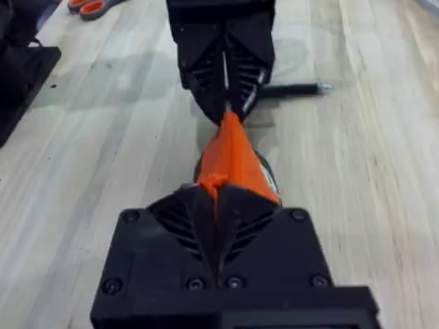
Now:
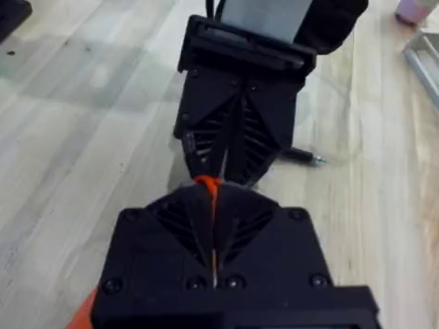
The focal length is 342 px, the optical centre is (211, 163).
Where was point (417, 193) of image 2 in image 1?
[429, 89]
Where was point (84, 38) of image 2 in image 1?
[105, 59]
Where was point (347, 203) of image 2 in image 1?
[361, 114]
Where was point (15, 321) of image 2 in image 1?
[102, 262]
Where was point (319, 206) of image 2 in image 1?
[335, 123]
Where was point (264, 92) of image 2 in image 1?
[242, 27]
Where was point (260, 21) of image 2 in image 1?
out of view
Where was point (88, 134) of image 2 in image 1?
[124, 123]
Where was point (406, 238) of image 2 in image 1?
[427, 127]
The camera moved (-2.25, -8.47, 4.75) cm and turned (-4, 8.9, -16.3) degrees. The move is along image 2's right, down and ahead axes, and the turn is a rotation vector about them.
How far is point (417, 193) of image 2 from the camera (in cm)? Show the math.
Match in image 1: (429, 89)
Lens distortion: small
With the camera's turn undone = (429, 89) rotated by (4, -8.9, 16.3) degrees = (377, 124)
Parallax in y = 124 - 193 = -69 px
Pixels from centre = 124 - 163 = -39 px
Depth = (focal length × move down - pixels from centre × move ahead) / parallax = (342 × (-8.47) - (-39) × 4.75) / (-69) = (-2896.74 - (-185.25)) / (-69) = -2711.49 / (-69) = 39.3 cm
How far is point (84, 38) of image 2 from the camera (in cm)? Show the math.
Match in image 1: (105, 59)
Lens distortion: small
With the camera's turn undone = (105, 59) rotated by (4, -8.9, 16.3) degrees = (81, -10)
Parallax in y = -10 - 38 = -48 px
Pixels from centre = -10 - 163 = -173 px
Depth = (focal length × move down - pixels from centre × move ahead) / parallax = (342 × (-8.47) - (-173) × 4.75) / (-48) = (-2896.74 - (-821.75)) / (-48) = -2074.99 / (-48) = 43.2 cm
